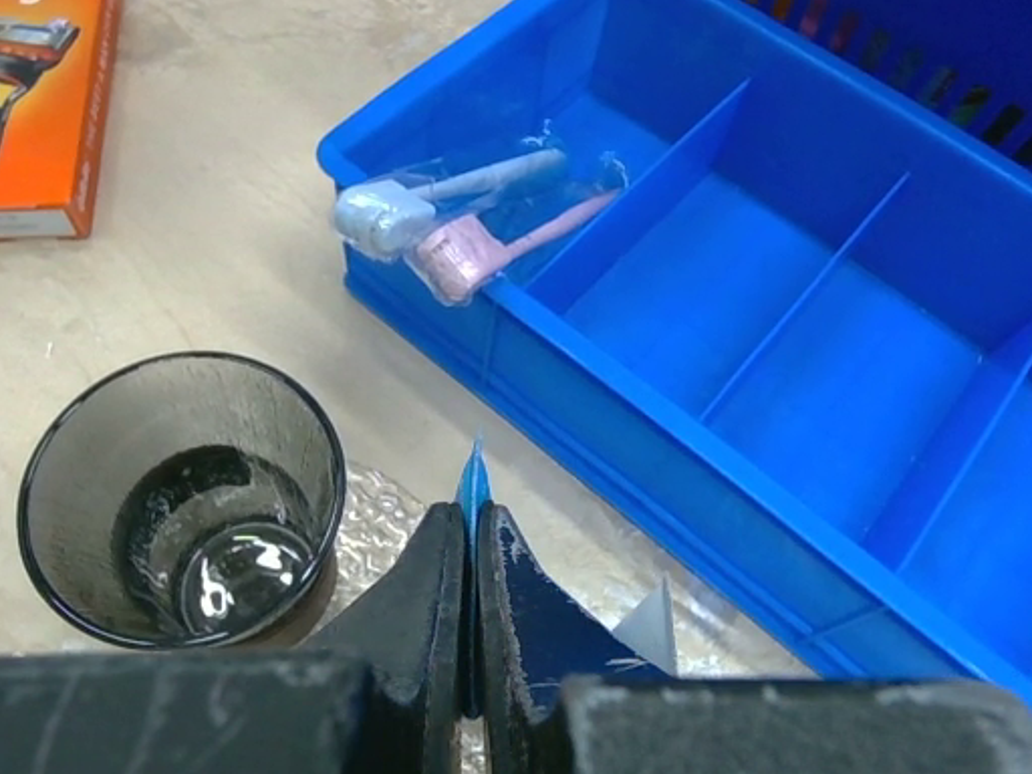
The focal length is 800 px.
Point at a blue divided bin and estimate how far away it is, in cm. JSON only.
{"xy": [819, 353], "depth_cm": 36.6}
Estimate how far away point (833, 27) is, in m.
0.348
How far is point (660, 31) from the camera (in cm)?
37.5
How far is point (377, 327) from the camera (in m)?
0.361
